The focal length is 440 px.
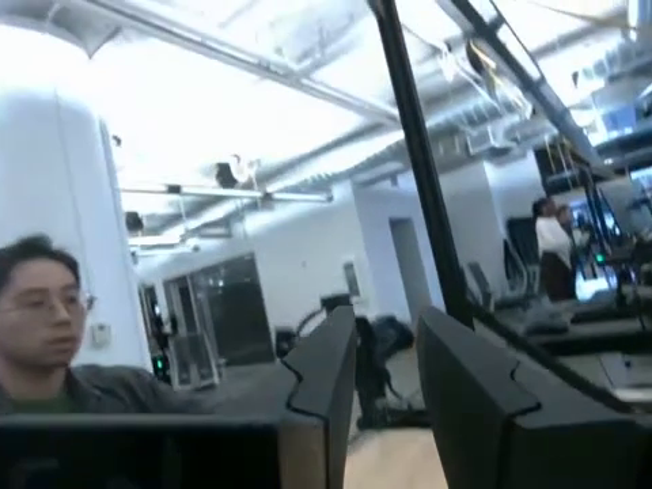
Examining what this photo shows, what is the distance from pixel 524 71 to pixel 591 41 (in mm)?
1674

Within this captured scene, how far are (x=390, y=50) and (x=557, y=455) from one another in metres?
0.927

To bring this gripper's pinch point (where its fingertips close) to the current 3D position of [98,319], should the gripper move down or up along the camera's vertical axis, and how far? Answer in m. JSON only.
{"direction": "down", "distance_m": 0.412}

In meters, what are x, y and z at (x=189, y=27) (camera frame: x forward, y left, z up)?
(3.011, 0.911, 1.455)

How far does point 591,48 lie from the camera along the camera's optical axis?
4237mm

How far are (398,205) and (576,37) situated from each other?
111.49 inches

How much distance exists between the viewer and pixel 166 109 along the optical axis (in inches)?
153.97

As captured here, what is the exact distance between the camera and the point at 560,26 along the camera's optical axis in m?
3.955

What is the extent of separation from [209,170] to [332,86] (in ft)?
6.213

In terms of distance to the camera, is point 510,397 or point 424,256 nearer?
point 510,397

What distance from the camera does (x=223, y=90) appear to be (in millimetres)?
3865

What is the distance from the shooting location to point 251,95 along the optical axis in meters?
4.054

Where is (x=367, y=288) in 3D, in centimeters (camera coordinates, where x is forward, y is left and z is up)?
(575.0, -54.9, -57.7)

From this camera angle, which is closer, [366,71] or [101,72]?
[101,72]

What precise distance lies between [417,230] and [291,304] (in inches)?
77.13

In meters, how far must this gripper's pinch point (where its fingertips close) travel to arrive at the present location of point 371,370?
0.871

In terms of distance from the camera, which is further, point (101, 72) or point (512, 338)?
point (101, 72)

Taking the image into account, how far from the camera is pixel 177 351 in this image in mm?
5475

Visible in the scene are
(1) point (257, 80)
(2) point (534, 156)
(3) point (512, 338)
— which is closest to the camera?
(3) point (512, 338)

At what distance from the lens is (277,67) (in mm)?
3576

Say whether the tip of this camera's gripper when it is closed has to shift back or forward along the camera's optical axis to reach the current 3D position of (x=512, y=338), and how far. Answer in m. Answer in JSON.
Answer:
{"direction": "forward", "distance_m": 0.653}

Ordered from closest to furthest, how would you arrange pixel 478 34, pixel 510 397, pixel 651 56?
pixel 510 397, pixel 478 34, pixel 651 56

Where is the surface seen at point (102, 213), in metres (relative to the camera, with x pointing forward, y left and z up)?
(2.688, 1.323, 0.181)

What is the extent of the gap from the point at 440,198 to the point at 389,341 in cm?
39.6

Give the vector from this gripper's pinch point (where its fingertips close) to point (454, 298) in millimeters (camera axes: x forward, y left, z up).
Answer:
(692, -220, -79)

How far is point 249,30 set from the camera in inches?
130.18

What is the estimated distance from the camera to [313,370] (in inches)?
2.82
